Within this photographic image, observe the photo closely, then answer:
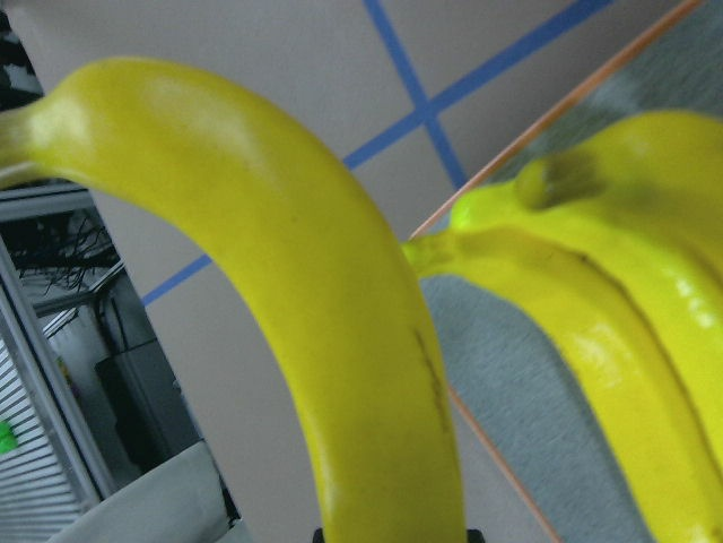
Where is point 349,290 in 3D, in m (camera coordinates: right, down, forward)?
(-0.002, 0.003, 0.103)

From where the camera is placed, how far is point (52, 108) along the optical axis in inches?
4.53

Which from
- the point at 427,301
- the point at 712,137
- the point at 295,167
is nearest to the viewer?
the point at 295,167

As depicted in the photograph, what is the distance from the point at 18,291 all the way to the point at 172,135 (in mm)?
1109

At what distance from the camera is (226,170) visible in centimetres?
10.2

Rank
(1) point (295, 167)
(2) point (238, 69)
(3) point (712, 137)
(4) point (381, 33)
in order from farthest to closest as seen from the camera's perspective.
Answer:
(2) point (238, 69) > (4) point (381, 33) > (3) point (712, 137) > (1) point (295, 167)

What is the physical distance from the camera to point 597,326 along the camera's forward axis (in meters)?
0.22

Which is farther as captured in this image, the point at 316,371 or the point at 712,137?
the point at 712,137

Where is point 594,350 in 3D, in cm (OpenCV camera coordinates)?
(9.9, 3.2, 22.2)

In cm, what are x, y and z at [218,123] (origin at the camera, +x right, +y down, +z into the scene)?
(-2.8, -2.9, 10.3)

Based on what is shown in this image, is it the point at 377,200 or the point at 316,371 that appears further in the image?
the point at 377,200

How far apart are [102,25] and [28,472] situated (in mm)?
1009

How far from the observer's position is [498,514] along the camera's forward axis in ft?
1.11

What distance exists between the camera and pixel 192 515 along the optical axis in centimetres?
102.1

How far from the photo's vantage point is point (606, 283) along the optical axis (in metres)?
0.21

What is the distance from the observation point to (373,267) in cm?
10.6

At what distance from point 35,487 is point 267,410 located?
92.3cm

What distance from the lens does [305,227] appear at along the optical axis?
10.2cm

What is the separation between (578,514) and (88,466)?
3.283 feet

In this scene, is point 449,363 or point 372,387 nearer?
point 372,387

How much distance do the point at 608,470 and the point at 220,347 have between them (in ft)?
1.16

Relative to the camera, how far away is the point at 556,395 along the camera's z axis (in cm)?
26.3

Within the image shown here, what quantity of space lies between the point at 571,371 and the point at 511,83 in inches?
5.98
